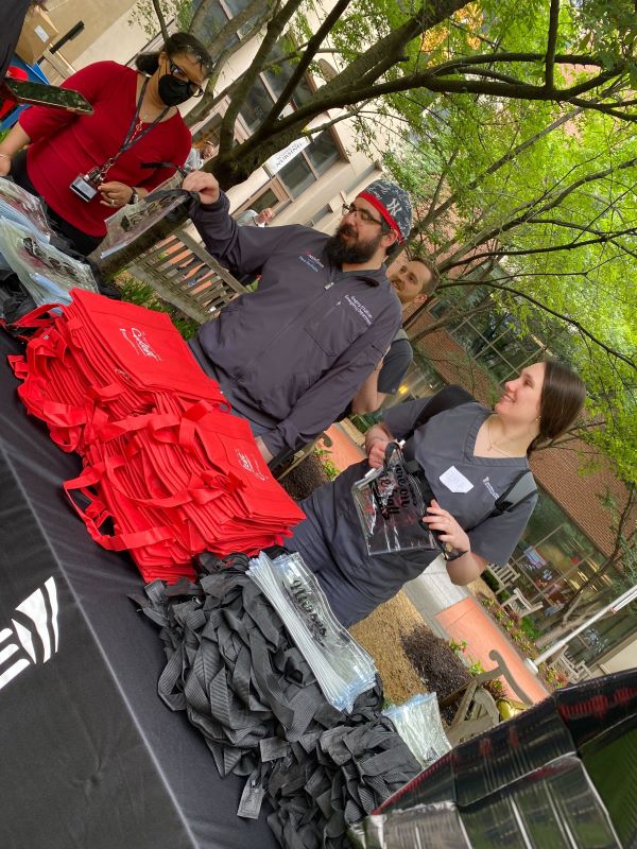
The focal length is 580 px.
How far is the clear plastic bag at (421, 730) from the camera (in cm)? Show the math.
Opposite edges: (392, 705), (433, 763)
Actual size: about 23.7 cm
Apparent size = sqrt((433 - 392)^2 + (763 - 705)^2) = 71 px
Depth = focal length * actual size / apparent size = 580 * 23.7 / 71 = 193.6 cm
